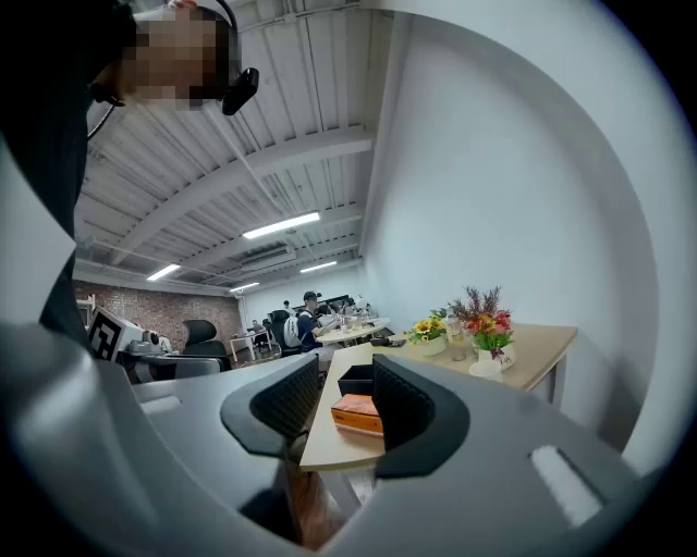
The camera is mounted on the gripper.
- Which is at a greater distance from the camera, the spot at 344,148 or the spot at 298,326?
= spot at 298,326
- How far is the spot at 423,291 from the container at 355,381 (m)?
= 1.53
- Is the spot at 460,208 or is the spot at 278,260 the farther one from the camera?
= spot at 278,260
